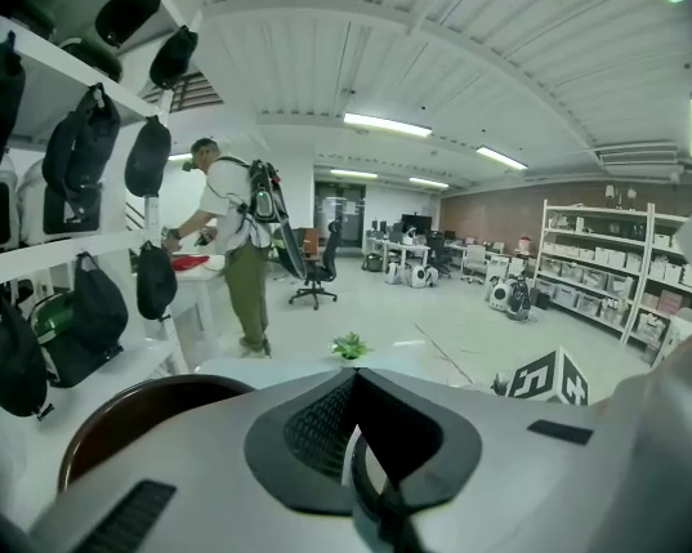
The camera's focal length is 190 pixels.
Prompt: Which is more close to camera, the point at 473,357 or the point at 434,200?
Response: The point at 473,357.

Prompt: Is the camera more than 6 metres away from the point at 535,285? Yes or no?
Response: No.

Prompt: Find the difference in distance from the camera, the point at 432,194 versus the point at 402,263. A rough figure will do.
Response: 1.0 metres.

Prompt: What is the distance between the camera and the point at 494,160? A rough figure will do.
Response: 3.2 metres.

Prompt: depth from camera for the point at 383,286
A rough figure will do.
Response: 3.6 metres.

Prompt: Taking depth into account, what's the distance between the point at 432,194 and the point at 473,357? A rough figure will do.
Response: 4.7 metres.

